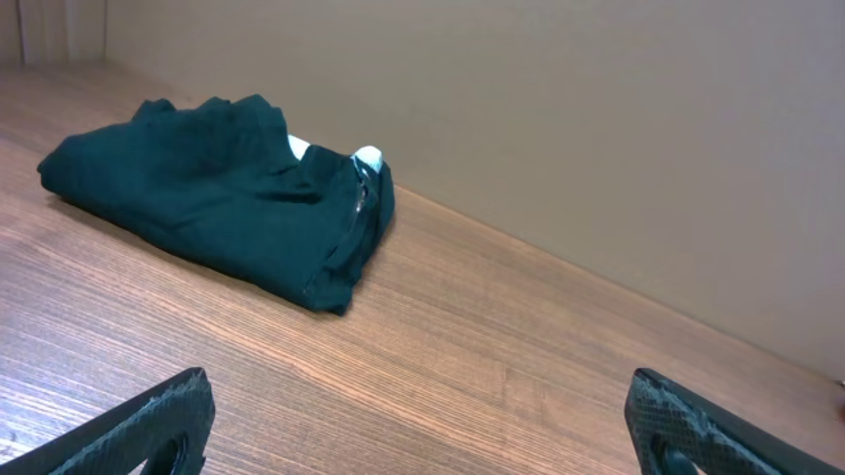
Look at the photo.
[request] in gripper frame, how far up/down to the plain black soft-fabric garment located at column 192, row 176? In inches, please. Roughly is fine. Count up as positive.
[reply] -2
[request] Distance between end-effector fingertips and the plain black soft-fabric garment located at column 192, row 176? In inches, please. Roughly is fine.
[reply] 14
